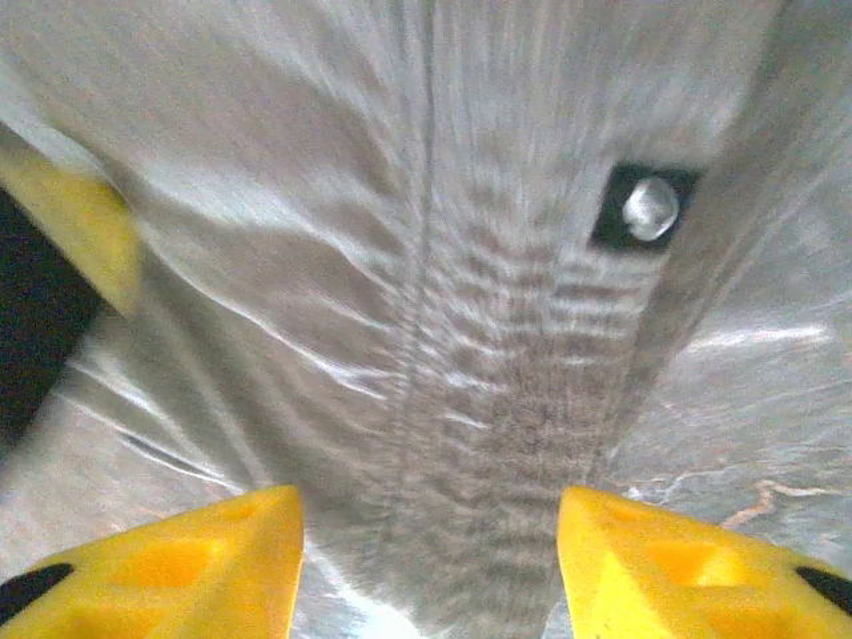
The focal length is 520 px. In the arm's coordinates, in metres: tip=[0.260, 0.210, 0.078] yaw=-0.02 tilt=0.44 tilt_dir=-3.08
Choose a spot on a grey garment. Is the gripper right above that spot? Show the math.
Grey garment: pixel (386, 325)
Spot straight below the gripper: (525, 351)
Error right in the image ≈ -0.043 m
Error up in the image ≈ -0.002 m
Image right, in the arm's axes = (cos(yaw), sin(yaw)) = (cos(-0.02), sin(-0.02)) = (1.000, -0.020)
Image up, in the arm's axes = (-sin(yaw), cos(yaw)) = (0.020, 1.000)
Move = error right × image right + error up × image up = -0.043 × (1.000, -0.020) + (-0.002) × (0.020, 1.000) = (-0.043, -0.001) m
Goal = tip + move = (0.260, 0.210) + (-0.043, -0.001) = (0.217, 0.209) m
Length of the move = √((-0.043)² + (-0.001)²) = 0.043 m
Lined up (within 0.02 m)? 0.043 ≥ 0.02, so no
